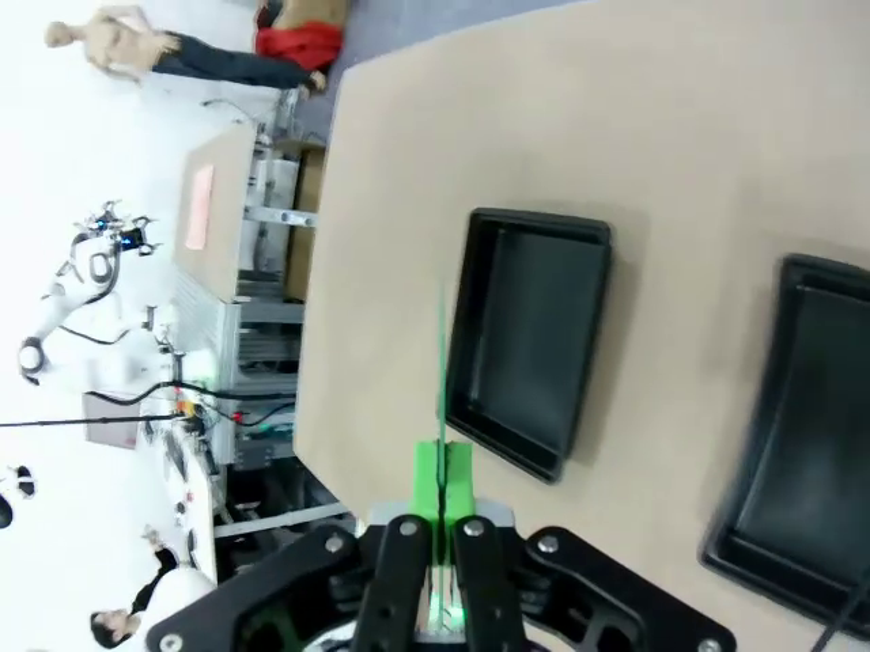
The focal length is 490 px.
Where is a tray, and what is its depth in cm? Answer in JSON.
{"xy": [533, 281], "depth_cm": 38.5}
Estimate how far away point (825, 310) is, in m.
0.22
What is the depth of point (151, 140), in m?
2.45
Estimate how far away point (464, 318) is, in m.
0.41
